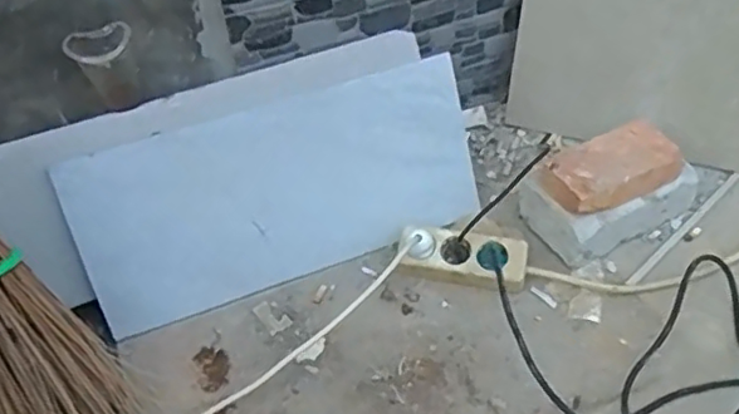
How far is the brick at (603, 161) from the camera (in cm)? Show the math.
Edges: (549, 195), (674, 143)
Physical span: about 16.7 cm
Span in pixels = sqrt((674 - 549)^2 + (195 - 143)^2) = 135 px
Focal length: about 700 px
Depth = focal length * physical span / span in pixels = 700 * 16.7 / 135 = 86.6 cm
